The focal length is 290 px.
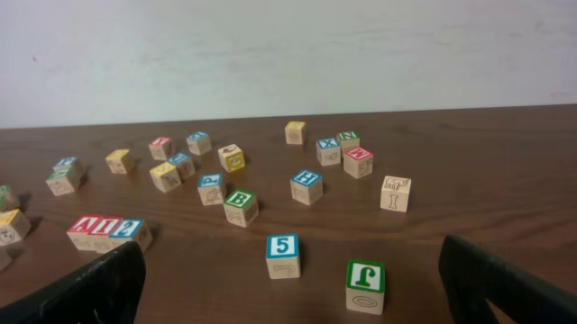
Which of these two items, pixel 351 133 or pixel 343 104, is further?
pixel 343 104

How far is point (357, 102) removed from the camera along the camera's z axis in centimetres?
58.6

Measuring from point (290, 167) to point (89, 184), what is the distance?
1.096 feet

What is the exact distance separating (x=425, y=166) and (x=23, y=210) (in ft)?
1.97

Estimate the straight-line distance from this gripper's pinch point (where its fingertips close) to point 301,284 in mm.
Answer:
200

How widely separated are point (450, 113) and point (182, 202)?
0.49 m

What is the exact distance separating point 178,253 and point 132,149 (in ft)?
1.07

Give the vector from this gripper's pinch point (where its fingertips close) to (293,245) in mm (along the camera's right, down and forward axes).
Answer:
(8, 45, 183)

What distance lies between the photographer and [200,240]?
0.34 m

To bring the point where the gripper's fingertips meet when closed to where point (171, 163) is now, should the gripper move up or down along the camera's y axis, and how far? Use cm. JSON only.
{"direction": "up", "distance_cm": 3.1}

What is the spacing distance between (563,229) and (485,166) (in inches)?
4.68

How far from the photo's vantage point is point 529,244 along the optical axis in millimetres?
284

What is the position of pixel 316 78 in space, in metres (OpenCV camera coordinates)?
(0.061, -0.161, 0.573)

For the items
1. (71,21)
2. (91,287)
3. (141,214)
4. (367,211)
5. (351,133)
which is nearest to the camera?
(91,287)

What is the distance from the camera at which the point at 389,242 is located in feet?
1.00

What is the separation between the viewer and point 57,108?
2.308 feet

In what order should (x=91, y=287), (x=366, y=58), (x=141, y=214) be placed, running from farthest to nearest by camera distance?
(x=366, y=58) > (x=141, y=214) > (x=91, y=287)

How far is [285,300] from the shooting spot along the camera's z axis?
266 millimetres

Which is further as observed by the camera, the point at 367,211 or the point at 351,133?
the point at 351,133

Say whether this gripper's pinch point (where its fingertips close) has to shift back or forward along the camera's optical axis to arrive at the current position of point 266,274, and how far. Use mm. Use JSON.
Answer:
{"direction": "forward", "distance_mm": 197}

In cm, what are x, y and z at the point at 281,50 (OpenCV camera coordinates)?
(-0.8, -20.9, 55.5)

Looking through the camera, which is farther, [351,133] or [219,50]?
[219,50]

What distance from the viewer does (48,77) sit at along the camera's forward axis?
662 mm

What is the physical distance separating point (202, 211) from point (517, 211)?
14.74 inches

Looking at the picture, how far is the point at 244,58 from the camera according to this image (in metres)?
0.57

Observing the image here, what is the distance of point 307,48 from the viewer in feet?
1.79

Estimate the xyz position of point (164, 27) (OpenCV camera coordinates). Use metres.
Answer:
(-0.236, -0.260, 0.565)
